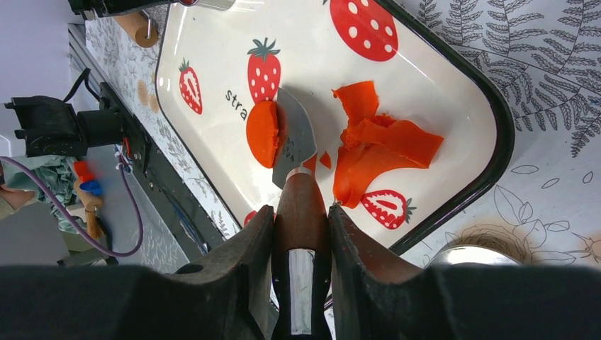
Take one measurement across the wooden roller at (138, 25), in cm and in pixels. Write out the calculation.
Physical size: about 3.2 cm
Opposite edges: (129, 35), (146, 18)
Size in the image = sqrt((146 - 129)^2 + (35 - 18)^2) = 24 px
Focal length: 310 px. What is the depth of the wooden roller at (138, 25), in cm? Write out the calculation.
Depth = focal length * physical size / size in the image = 310 * 3.2 / 24 = 41.3 cm
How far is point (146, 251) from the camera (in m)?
0.64
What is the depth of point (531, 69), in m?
0.16
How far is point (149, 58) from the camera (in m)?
0.44
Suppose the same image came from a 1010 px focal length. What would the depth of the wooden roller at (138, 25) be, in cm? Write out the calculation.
Depth = focal length * physical size / size in the image = 1010 * 3.2 / 24 = 134.7 cm
